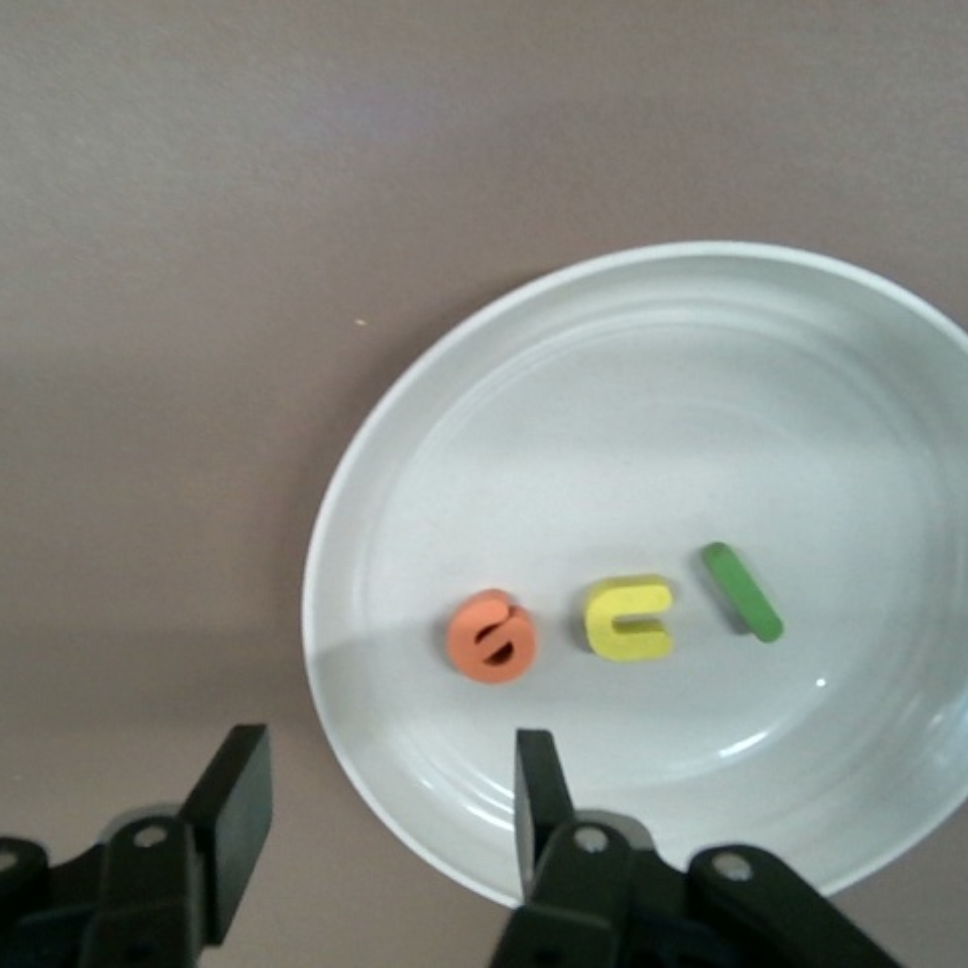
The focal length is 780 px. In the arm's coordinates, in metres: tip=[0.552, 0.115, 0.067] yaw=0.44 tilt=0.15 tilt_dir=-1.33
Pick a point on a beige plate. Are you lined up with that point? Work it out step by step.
Beige plate: pixel (382, 507)
Where the gripper would land: (413, 634)
Gap right in the picture ≈ -0.006 m
Gap up in the picture ≈ 0.041 m
Picture right, in the arm's axes = (cos(yaw), sin(yaw)) = (cos(0.44), sin(0.44)) = (0.905, 0.426)
Picture up, in the arm's axes = (-sin(yaw), cos(yaw)) = (-0.426, 0.905)
Move = gap right × picture right + gap up × picture up = -0.006 × (0.905, 0.426) + 0.041 × (-0.426, 0.905) = (-0.023, 0.035) m
Target = tip + move = (0.552, 0.115) + (-0.023, 0.035) = (0.529, 0.150) m
Distance to move = √((-0.023)² + 0.035²) = 0.042 m
Lined up (within 0.02 m)? 0.042 ≥ 0.02, so no
